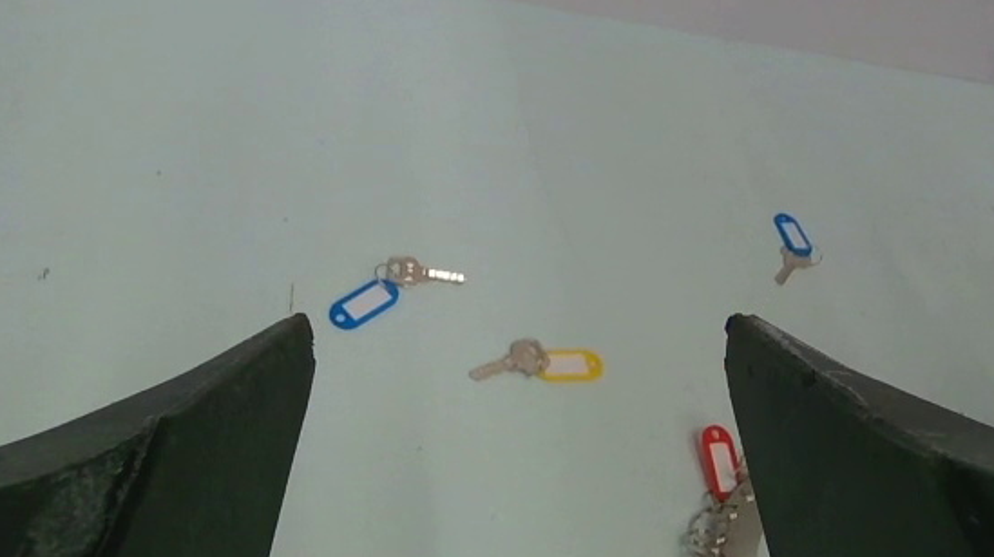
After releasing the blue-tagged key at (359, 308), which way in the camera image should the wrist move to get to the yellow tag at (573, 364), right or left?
right
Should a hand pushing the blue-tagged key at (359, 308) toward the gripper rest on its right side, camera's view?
no
